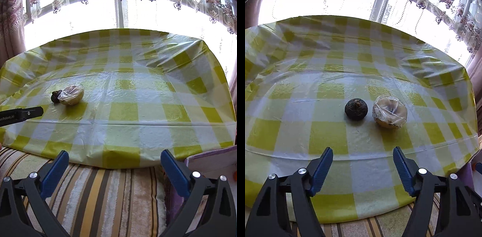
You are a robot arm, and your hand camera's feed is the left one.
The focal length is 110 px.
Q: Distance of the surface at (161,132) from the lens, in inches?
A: The depth is 7.3 in.
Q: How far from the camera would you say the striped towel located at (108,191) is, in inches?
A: The depth is 4.8 in.
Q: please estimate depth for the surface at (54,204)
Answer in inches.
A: Depth: 3.6 in.
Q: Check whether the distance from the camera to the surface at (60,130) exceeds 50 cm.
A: Nope.
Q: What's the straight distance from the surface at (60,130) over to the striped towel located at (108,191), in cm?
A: Best guess: 14.7 cm.
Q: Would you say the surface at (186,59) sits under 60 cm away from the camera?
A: Yep.
